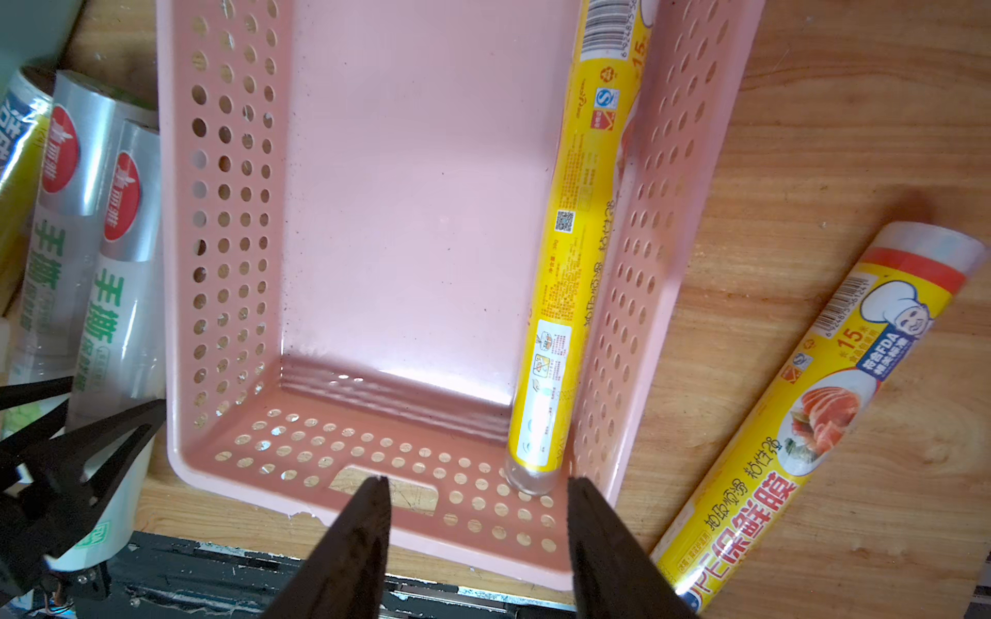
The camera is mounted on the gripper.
Operator: Project the fingertip-to-pink basket at pixel x=363, y=125 vector onto the approach axis: how long is it in cm?
Robot: Moving straight along its axis, the tool tip reaches the level of the pink basket at pixel x=363, y=125 after 19.9cm.
Operator: How far to the side of the end effector does the pink basket at pixel x=363, y=125 lie in cm?
Robot: The horizontal offset in the image from the tool tip to the pink basket at pixel x=363, y=125 is 8.7cm left.
Operator: wrist camera vertical offset from the tool axis to the pink basket at pixel x=363, y=125
(Unit: cm)
Robot: In the end effector frame, the vertical misalignment between the approach axis and the pink basket at pixel x=363, y=125 is 8.4cm up.
